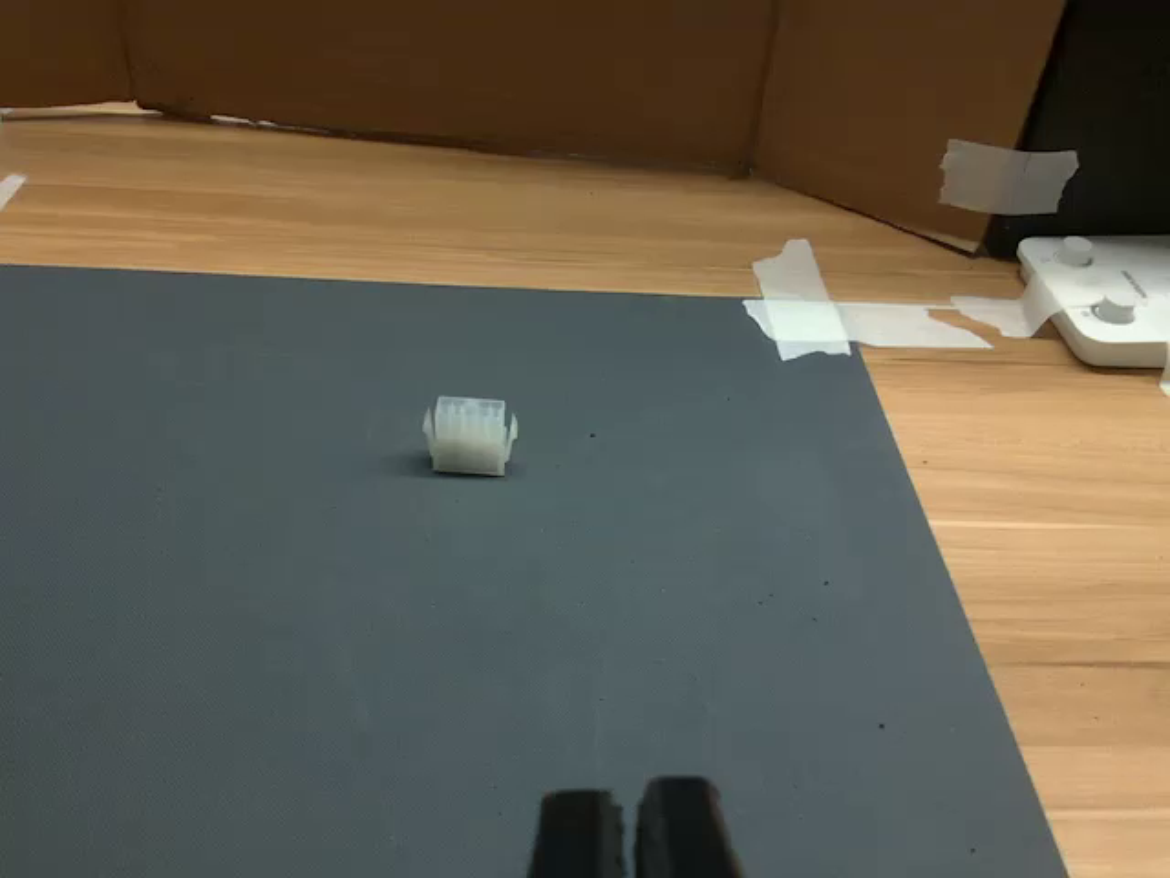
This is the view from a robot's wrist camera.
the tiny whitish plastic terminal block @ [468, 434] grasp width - 0.030 m.
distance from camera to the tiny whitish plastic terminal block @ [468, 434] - 0.365 m.
